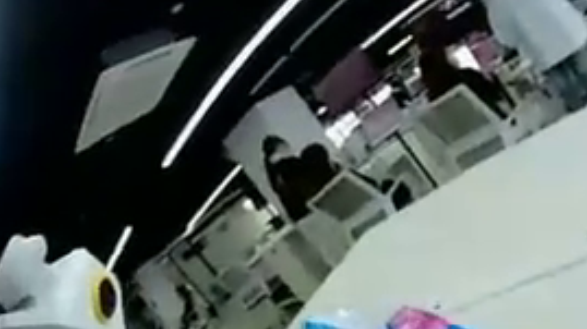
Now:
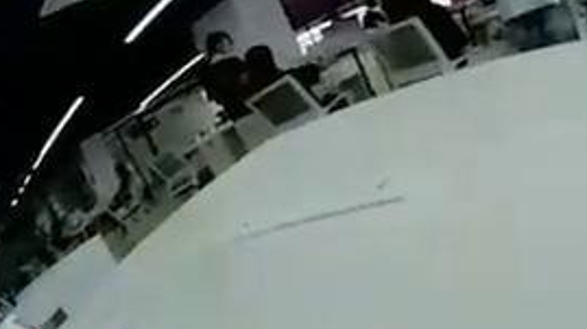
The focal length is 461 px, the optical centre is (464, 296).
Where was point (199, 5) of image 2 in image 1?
[228, 119]
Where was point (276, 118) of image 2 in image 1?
[339, 213]
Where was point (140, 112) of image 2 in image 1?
[189, 233]
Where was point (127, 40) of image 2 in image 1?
[164, 164]
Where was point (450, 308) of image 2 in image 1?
out of view
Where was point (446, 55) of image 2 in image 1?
[498, 116]
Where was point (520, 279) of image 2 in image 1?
out of view
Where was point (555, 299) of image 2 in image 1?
out of view
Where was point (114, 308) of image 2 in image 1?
out of view
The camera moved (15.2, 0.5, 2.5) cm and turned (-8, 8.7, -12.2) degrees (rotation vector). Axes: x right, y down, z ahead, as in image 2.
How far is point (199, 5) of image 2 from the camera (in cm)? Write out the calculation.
Match in image 1: (228, 119)
Lens distortion: too large to triangulate
Depth ≈ 412.9 cm
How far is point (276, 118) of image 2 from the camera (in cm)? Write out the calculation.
Match in image 1: (339, 213)
Lens distortion: too large to triangulate
Depth ≈ 271.3 cm
